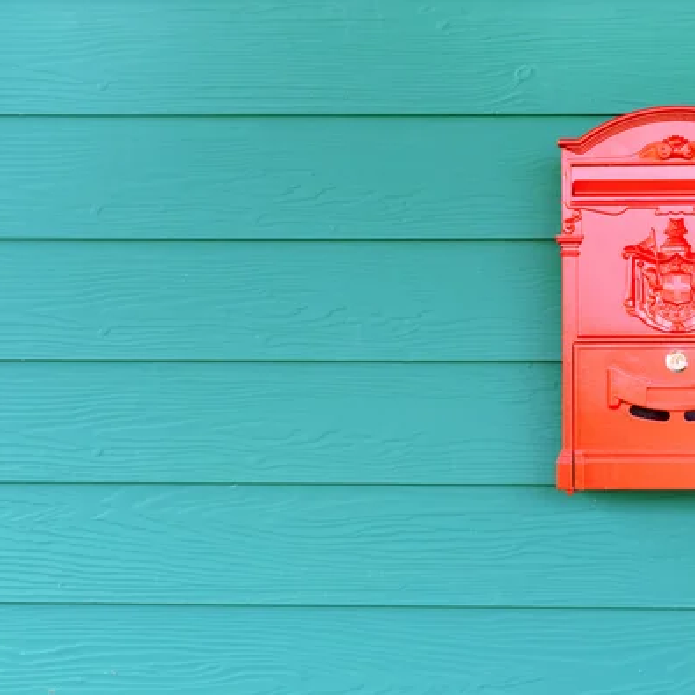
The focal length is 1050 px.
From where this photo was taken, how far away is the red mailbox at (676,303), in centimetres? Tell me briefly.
The estimated depth of the red mailbox at (676,303) from the camera is 112.5 cm.
